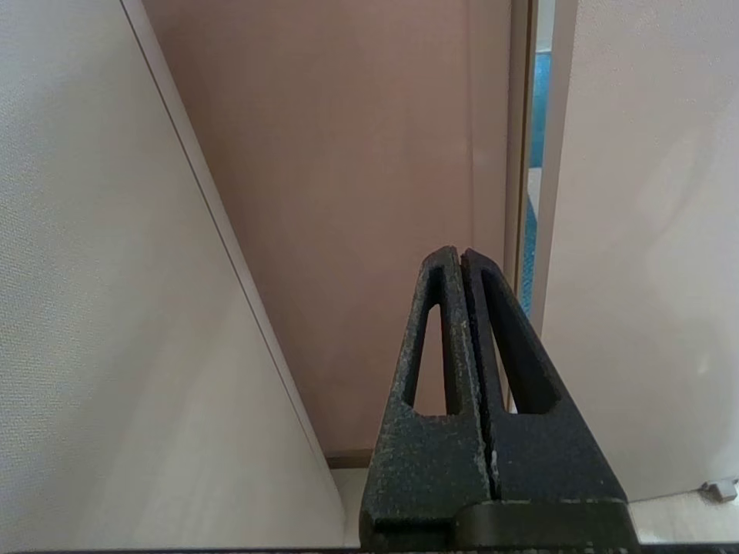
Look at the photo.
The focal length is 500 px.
camera depth of pixel (391, 326) ... 72.6 centimeters
pixel (258, 445) z-depth ... 54.8 centimeters
camera depth of pixel (584, 131) ... 38.0 centimeters
